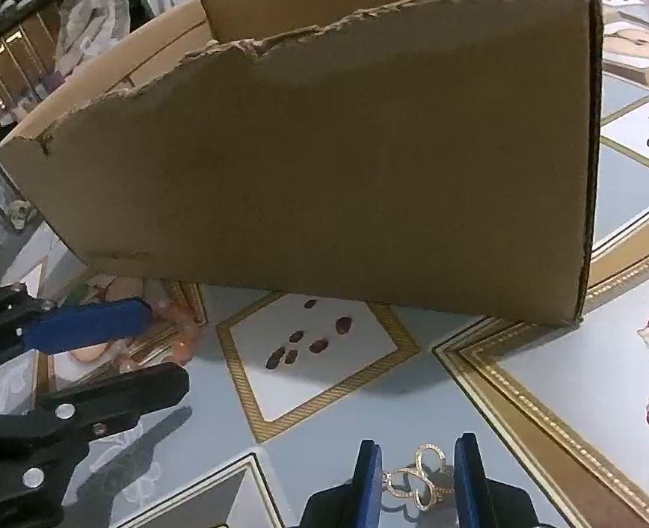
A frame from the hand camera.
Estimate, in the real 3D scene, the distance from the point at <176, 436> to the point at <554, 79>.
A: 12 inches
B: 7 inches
B
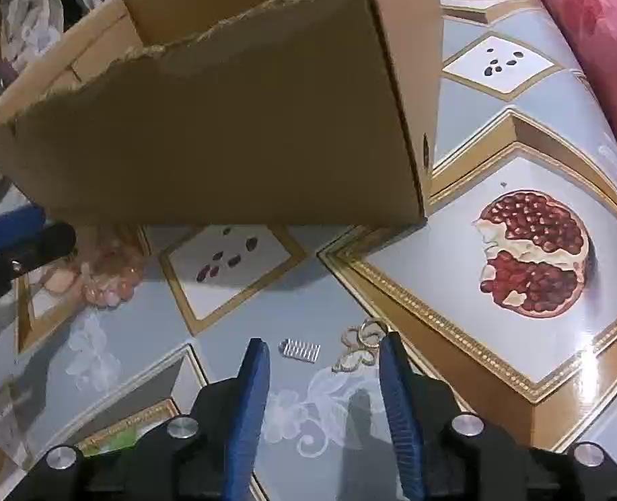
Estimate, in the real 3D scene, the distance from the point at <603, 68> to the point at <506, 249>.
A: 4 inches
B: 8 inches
B
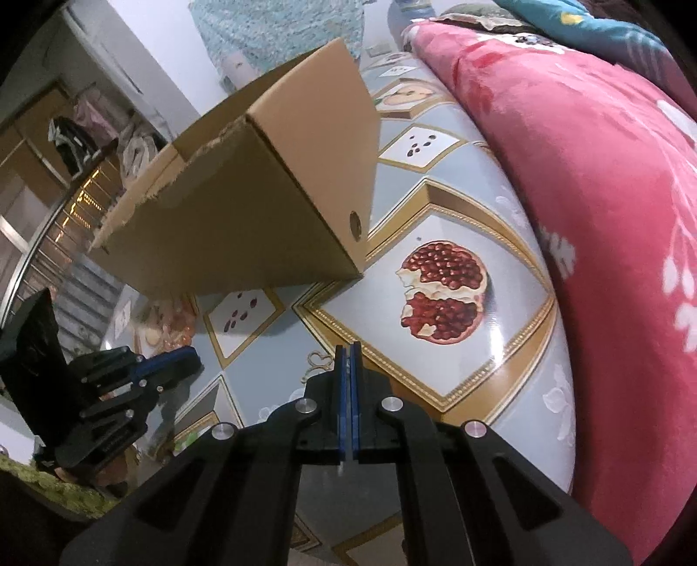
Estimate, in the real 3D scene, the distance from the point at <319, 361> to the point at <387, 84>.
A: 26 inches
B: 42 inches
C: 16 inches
C
